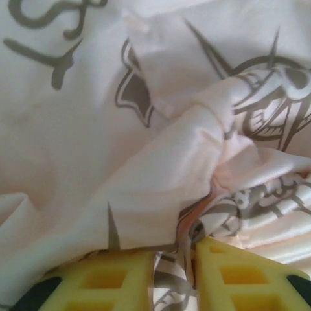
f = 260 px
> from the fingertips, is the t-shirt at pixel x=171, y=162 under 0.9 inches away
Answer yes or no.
no
